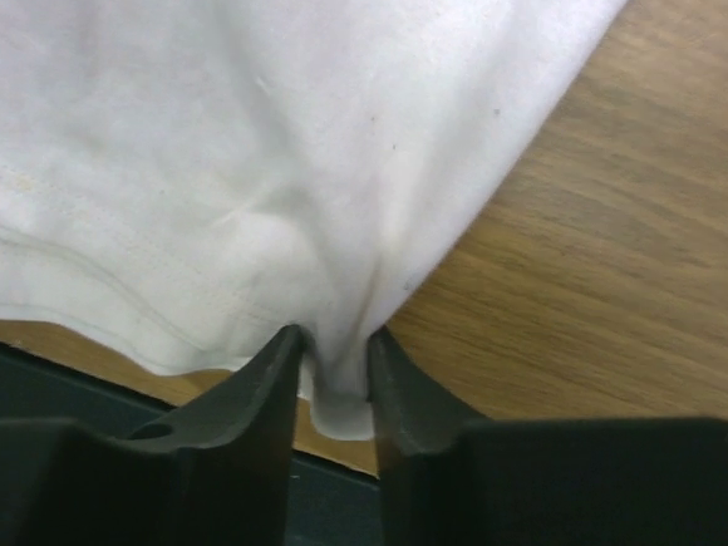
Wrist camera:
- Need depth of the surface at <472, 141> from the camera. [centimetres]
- 12.2 centimetres
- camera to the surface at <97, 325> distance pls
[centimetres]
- 16.0 centimetres
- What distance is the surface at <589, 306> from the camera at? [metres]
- 0.141 metres
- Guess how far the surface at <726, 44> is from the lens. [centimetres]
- 11.2 centimetres
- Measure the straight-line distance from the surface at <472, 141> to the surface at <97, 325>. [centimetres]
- 13.1 centimetres
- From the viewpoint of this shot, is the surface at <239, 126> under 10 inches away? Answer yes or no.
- Yes
